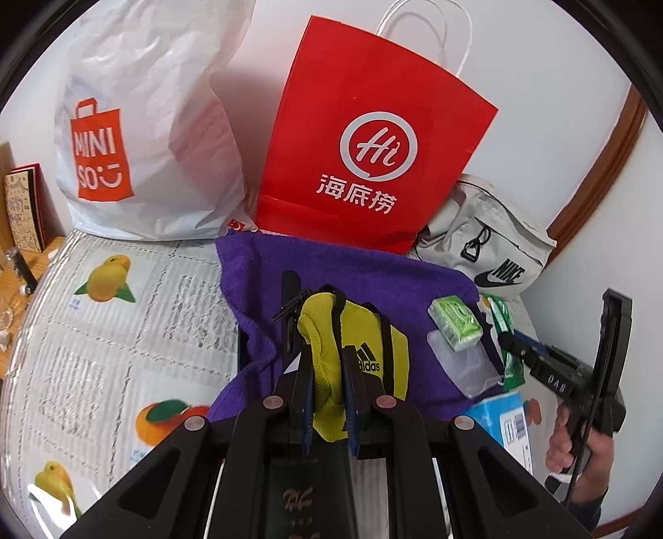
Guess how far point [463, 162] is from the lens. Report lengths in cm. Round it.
About 25 cm
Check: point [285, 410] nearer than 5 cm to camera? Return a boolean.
False
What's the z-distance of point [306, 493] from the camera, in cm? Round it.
About 12 cm
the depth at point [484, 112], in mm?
About 195 mm
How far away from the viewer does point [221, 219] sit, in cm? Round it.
About 27 cm
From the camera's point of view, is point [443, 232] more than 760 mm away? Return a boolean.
False
